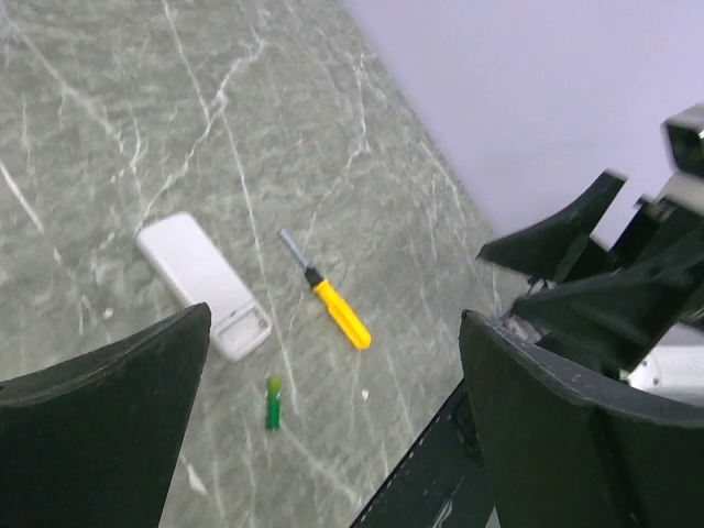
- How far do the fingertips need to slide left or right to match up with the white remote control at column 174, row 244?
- 143 mm to the left
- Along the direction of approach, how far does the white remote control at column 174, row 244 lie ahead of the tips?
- 158 mm
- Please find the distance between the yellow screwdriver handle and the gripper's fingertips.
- 292 mm
